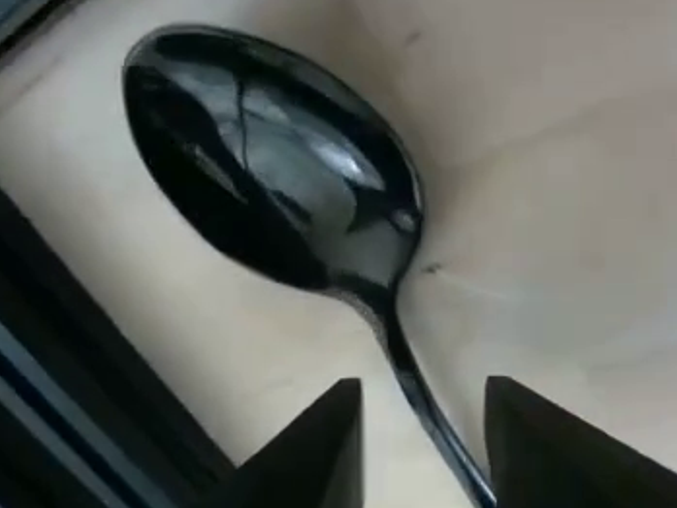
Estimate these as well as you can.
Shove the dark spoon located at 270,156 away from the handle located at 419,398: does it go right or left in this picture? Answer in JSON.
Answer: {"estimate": "left"}
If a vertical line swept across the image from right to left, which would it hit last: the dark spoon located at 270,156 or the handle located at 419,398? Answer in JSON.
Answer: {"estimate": "the dark spoon"}
